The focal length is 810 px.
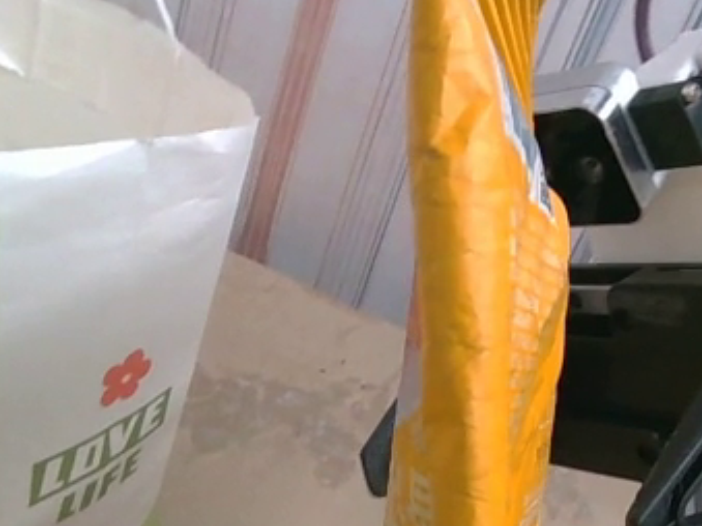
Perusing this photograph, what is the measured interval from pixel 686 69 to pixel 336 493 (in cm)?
38.6

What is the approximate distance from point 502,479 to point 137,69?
0.370 metres

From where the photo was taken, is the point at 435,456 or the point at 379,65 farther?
the point at 379,65

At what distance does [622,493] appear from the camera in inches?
23.93

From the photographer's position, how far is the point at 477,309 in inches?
2.69

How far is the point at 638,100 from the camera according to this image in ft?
0.705

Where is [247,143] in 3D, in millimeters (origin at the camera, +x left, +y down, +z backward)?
(39, -46, -325)

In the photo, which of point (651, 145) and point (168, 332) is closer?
point (651, 145)

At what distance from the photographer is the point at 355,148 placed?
74.9 centimetres

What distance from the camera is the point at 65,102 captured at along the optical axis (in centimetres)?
41.8

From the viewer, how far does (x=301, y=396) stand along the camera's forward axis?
1.978 feet

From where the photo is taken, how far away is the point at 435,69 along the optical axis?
71 mm

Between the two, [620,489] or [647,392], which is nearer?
[647,392]

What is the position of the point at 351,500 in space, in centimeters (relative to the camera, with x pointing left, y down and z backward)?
(0.0, 15.5, -52.5)

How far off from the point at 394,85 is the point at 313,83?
75 mm

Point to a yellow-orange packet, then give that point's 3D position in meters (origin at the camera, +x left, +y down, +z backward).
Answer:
[479, 322], at (-0.011, 0.005, -0.068)

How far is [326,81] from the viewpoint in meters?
0.735

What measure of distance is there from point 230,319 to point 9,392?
37.2cm
